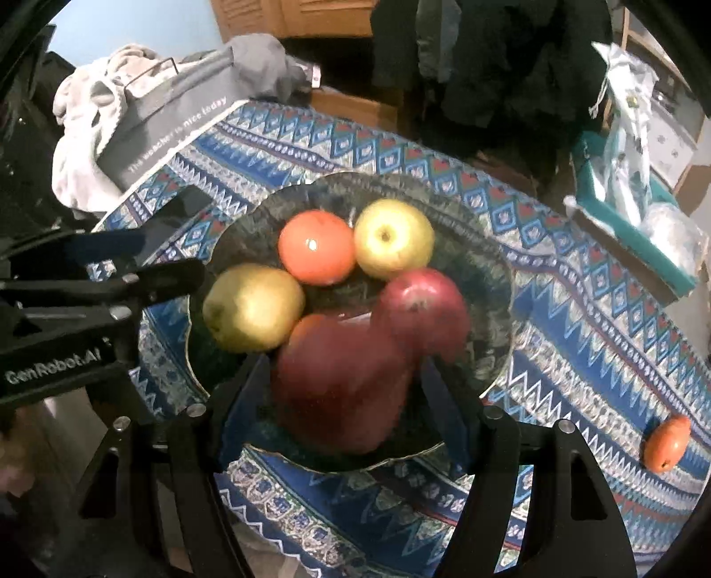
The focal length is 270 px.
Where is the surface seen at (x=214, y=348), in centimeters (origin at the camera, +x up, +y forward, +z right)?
(-4.5, 18.3, -9.5)

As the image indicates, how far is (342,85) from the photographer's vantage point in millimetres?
720

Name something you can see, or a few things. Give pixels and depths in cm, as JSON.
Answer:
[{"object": "big red pear-shaped fruit", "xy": [344, 382], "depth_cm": 12.1}, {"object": "dark scalloped plate", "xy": [496, 271], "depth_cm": 17.3}]

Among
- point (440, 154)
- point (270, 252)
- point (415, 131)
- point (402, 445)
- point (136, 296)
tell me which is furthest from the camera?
point (415, 131)

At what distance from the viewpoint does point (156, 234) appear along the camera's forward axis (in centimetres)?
28.5

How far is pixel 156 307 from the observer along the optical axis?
235 mm

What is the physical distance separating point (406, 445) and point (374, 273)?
0.112 m

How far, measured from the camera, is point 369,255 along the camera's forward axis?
0.181 meters

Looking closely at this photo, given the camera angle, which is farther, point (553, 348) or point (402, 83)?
point (402, 83)

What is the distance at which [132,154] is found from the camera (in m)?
0.330

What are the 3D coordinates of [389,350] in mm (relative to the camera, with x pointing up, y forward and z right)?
(-32, 137, 23)

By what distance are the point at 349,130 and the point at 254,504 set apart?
406mm

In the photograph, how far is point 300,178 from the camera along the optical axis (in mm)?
310

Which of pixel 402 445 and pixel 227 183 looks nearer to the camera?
pixel 402 445

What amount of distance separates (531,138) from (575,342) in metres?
0.491

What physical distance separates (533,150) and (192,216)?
703 millimetres

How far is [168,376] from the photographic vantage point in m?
0.194

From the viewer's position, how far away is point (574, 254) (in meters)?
0.187
